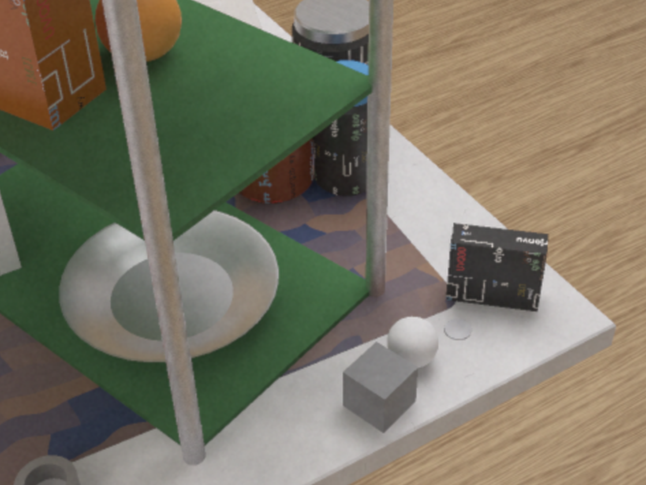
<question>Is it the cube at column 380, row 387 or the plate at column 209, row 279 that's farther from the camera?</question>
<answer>the plate</answer>
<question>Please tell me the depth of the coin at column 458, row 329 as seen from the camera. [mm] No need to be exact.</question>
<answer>926 mm</answer>
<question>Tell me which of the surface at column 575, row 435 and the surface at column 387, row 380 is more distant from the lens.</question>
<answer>the surface at column 575, row 435</answer>
